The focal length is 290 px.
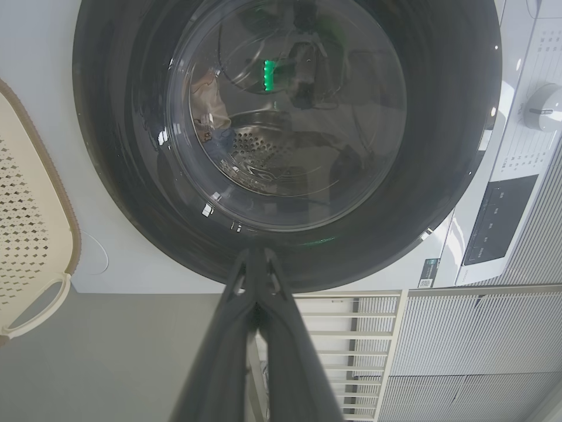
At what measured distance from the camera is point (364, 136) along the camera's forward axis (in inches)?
15.18

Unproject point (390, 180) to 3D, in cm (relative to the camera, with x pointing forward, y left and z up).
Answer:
(38.7, -14.6, 4.0)

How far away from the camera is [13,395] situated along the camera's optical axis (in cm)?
41.0

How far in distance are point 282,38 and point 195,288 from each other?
0.429 m

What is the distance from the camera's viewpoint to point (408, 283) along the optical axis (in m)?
0.513

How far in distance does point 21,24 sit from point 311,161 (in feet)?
1.307

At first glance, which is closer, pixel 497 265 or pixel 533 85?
pixel 533 85

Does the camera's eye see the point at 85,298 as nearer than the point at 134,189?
No

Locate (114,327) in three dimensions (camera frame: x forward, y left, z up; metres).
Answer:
(0.681, 0.421, -0.296)

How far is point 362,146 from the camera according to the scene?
390 millimetres

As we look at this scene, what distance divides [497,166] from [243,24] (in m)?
0.395

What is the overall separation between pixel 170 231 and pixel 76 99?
0.198 metres

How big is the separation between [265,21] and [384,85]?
0.528 feet

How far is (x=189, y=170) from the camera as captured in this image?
1.319 feet

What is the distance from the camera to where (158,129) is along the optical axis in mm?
358

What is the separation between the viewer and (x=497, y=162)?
1.364 ft

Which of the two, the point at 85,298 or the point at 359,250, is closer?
the point at 359,250

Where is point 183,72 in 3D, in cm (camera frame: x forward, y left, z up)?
(36.7, 12.5, 17.8)

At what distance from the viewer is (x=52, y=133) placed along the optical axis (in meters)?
0.383

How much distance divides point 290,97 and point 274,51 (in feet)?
0.185

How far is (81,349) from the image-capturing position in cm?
57.0
